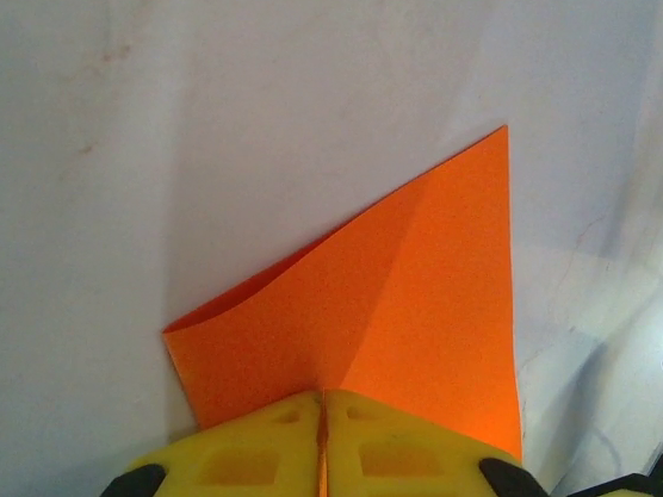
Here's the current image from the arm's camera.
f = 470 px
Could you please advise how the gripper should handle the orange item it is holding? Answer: Please hold it gently and move it slowly so that it doesn't tear or crease.
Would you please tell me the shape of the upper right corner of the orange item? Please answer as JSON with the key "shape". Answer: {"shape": "pointed"}
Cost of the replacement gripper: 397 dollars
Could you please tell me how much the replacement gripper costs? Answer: The replacement gripper costs 397 dollars.
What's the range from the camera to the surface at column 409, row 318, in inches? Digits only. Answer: 4.4
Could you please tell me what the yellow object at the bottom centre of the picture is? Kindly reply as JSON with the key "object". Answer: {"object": "gripper fingers"}
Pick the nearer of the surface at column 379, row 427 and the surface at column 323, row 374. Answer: surface at column 379, row 427
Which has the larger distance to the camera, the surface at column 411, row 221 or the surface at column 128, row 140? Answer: surface at column 411, row 221
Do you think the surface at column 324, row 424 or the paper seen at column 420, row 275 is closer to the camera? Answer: surface at column 324, row 424
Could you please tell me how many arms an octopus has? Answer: An octopus has eight arms.
